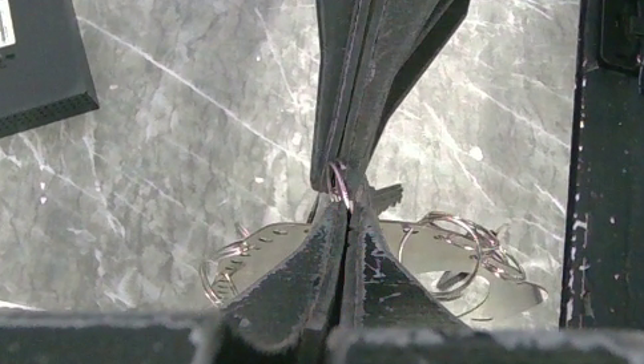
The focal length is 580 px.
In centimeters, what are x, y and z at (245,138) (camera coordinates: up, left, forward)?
(3.2, 5.5, 42.5)

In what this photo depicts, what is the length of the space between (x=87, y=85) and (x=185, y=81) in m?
0.07

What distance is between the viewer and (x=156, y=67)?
0.44m

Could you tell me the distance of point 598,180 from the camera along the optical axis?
16.37 inches

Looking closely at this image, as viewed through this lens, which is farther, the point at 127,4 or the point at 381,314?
the point at 127,4

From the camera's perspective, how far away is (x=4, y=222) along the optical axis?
1.321ft

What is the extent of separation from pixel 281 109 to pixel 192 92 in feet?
0.22

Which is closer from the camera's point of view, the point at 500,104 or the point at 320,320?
the point at 320,320

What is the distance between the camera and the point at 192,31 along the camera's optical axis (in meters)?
0.45

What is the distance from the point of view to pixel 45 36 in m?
0.42

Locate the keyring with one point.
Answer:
[341,183]

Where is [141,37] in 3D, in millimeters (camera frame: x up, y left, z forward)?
(112, 138, 450)

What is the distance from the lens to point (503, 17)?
463 mm

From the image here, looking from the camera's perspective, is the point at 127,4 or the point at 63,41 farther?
the point at 127,4

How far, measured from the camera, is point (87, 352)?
35mm

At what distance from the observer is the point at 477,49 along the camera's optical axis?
453 millimetres

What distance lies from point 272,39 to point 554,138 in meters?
0.23
